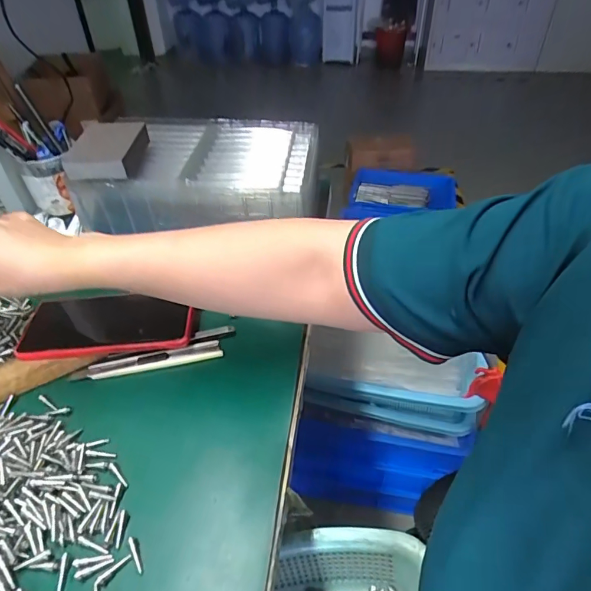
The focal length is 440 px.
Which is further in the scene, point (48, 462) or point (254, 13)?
point (254, 13)

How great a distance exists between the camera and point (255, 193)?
467 millimetres

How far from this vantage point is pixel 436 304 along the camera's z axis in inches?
10.31

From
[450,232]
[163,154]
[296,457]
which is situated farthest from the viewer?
[296,457]

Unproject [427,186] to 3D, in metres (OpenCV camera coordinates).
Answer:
(0.520, -0.432, 1.722)

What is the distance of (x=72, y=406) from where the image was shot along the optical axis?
0.39m

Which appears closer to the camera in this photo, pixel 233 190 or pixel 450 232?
pixel 450 232

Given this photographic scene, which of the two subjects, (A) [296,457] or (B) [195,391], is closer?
(B) [195,391]

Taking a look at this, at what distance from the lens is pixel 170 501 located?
32.6 cm

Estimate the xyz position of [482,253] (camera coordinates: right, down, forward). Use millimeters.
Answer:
(100, -23, 234)

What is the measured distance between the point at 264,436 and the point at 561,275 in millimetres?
253

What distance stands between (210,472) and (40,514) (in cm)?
12.3

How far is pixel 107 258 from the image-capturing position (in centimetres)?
33.3

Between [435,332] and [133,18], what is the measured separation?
2.58 meters

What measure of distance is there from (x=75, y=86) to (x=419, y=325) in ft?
6.50

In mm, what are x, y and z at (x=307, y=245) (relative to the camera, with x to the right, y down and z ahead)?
(9, -38, 328)

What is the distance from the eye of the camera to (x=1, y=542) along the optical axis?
298 mm

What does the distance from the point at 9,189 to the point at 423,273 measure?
22.10 inches

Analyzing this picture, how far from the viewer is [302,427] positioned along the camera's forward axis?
34.05 inches

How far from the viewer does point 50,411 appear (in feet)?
1.26

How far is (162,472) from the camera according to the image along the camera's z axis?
0.34 m

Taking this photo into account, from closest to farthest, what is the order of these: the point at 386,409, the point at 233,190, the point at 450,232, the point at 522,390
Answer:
1. the point at 522,390
2. the point at 450,232
3. the point at 233,190
4. the point at 386,409

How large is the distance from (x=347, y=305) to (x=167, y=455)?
0.19 metres
